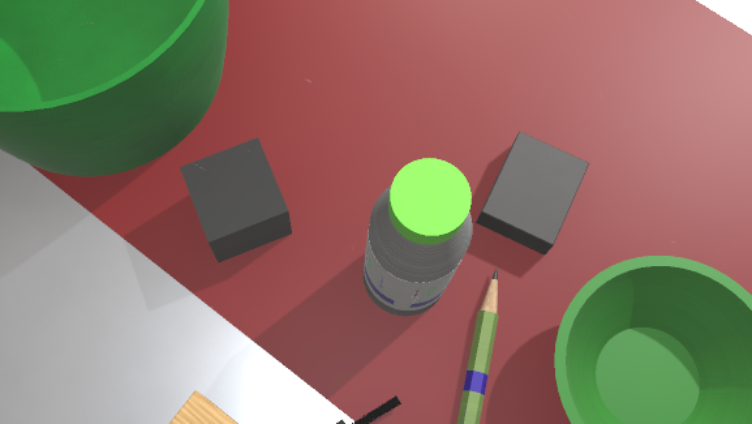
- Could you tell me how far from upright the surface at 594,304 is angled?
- 30°
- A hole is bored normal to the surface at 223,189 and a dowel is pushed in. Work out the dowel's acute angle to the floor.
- 90°
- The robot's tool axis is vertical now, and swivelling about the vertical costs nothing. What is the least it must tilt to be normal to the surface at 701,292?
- 59°
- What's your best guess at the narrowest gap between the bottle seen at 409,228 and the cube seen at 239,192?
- 3.9 cm
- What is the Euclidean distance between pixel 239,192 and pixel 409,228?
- 12.1 cm
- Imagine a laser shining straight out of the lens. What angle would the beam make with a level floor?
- 73°
